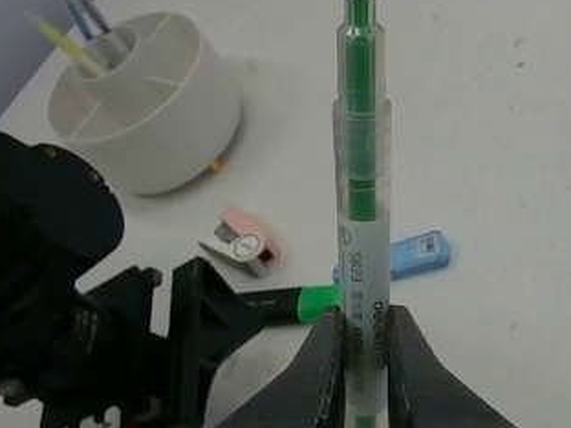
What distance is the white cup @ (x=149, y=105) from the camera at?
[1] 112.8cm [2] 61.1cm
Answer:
[2]
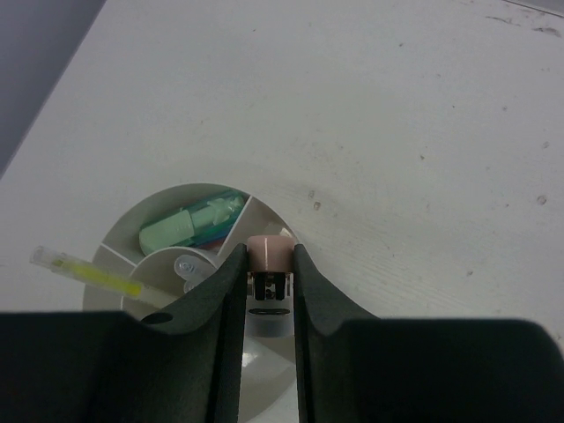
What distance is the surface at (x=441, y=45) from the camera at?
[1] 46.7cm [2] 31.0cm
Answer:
[2]
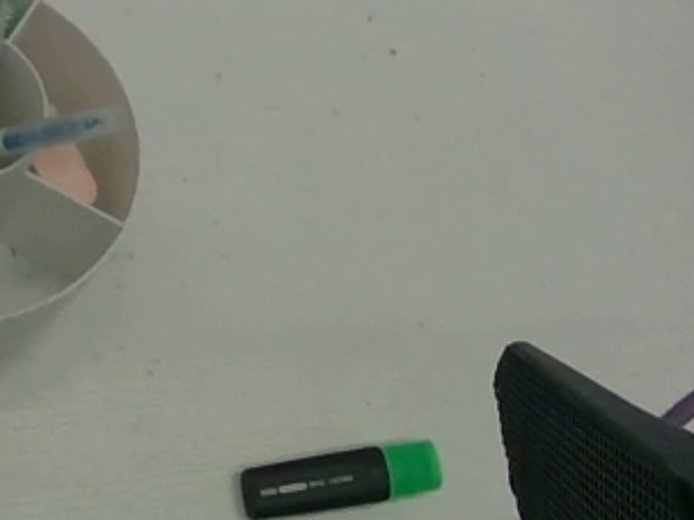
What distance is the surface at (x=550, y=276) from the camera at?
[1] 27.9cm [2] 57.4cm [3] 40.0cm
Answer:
[2]
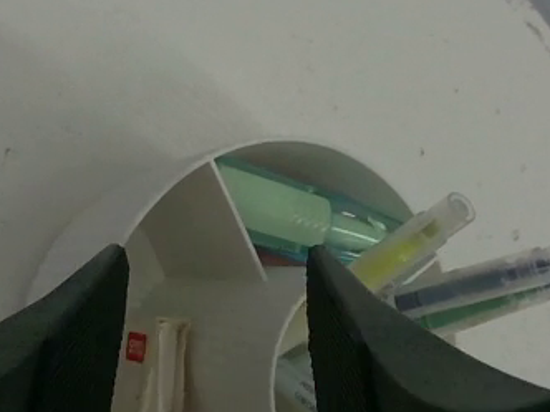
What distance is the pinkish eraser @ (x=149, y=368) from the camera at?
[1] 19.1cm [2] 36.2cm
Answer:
[1]
